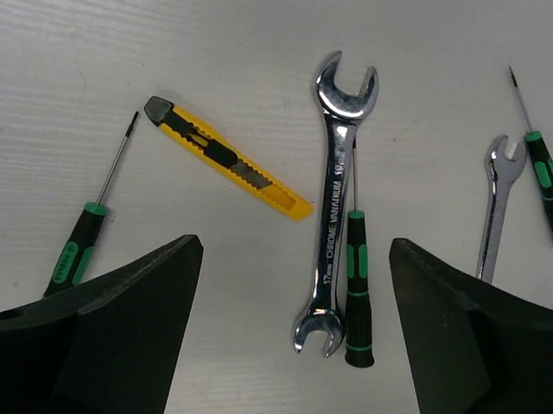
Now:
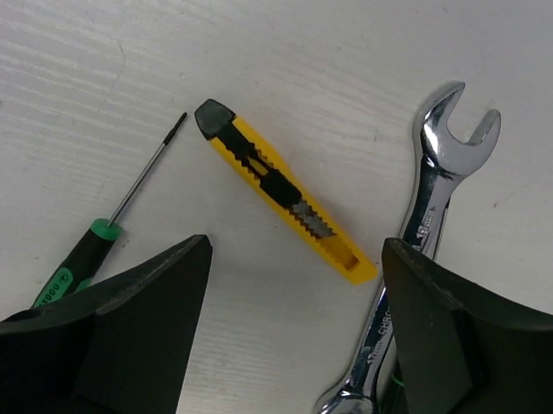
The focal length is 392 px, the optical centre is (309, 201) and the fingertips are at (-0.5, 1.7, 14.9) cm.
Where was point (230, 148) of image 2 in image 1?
[175, 129]
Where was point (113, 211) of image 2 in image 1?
[98, 195]
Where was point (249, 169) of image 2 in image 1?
[193, 142]
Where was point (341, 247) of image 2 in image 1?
[279, 192]
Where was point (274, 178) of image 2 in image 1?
[214, 146]
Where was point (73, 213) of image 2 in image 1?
[69, 202]
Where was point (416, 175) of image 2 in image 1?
[324, 127]
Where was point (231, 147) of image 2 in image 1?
[175, 128]
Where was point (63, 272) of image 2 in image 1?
[70, 245]
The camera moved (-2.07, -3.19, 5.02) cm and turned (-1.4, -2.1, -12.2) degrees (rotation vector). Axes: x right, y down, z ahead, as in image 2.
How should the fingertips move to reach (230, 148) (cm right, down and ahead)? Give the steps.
In image 1: (175, 129)
Lens distortion: small
With the camera's turn undone = (175, 129) rotated by (1.4, 2.1, 12.2) degrees = (209, 95)
Shift in y = 95 - 148 = -53 px
Pixels from centre = 95 - 201 = -106 px
Depth = (focal length * move down - pixels from centre * move ahead) / shift = (392 * (-3.19) - (-106) * 5.02) / (-53) = (-1250.48 - (-532.12)) / (-53) = -718.36 / (-53) = 13.6 cm
Right of the camera = (x - centre x) * depth / focal length = (230 - 309) * 13.6 / 392 = -2.7 cm
Down from the camera = (y - centre y) * depth / focal length = (148 - 201) * 13.6 / 392 = -1.8 cm
From the fingertips = (right, down, depth) - fingertips = (-2.7, -1.8, 13.6) - (-0.5, 1.7, 14.9) = (-2.2, -3.5, -1.3) cm
Between the fingers? no
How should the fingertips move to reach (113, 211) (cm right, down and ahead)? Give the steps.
In image 1: (98, 195)
Lens distortion: small
With the camera's turn undone = (98, 195) rotated by (1.4, 2.1, 12.2) degrees = (123, 143)
Shift in y = 143 - 211 = -68 px
Pixels from centre = 143 - 201 = -58 px
Depth = (focal length * move down - pixels from centre * move ahead) / shift = (392 * (-3.19) - (-58) * 5.02) / (-68) = (-1250.48 - (-291.16)) / (-68) = -959.32 / (-68) = 14.1 cm
Right of the camera = (x - centre x) * depth / focal length = (113 - 309) * 14.1 / 392 = -7.0 cm
Down from the camera = (y - centre y) * depth / focal length = (211 - 201) * 14.1 / 392 = 0.4 cm
From the fingertips = (right, down, depth) - fingertips = (-7.0, 0.4, 14.1) - (-0.5, 1.7, 14.9) = (-6.5, -1.3, -0.8) cm
Between the fingers? no
